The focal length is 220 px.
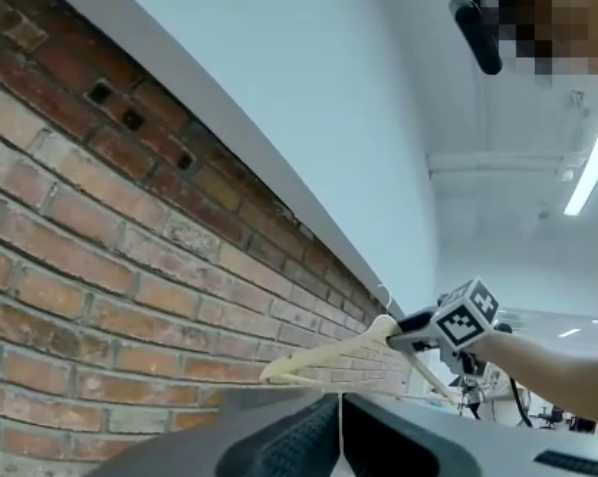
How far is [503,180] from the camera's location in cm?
168.1

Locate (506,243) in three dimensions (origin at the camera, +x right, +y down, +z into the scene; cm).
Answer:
(283.8, -8.8, 223.1)

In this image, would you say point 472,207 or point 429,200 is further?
point 472,207

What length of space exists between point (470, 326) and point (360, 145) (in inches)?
23.35

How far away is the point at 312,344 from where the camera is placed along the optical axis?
664 mm

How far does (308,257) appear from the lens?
0.669 meters

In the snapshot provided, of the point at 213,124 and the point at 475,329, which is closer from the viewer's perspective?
the point at 475,329

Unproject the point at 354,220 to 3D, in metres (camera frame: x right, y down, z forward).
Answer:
(0.154, -0.054, 0.609)

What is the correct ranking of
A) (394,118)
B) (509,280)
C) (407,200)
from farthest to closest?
1. (509,280)
2. (407,200)
3. (394,118)

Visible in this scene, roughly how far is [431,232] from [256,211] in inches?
78.52

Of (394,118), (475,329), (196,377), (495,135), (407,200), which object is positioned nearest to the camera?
(475,329)

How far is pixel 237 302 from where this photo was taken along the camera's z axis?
0.471 meters

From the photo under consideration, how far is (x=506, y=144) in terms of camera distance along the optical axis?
1531 millimetres

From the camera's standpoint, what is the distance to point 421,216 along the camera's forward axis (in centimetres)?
148.8

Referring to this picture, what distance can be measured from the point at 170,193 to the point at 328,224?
0.353 m

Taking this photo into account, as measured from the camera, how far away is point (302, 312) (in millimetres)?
636

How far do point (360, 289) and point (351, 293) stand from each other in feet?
0.301

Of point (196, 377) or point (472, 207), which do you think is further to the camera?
point (472, 207)

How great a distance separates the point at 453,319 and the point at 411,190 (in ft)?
3.742

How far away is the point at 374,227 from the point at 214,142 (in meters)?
0.536

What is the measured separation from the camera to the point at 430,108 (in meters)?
1.598

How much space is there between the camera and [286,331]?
0.578 m

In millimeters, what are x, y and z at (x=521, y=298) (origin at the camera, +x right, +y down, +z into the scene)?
(2795, 608, 1825)
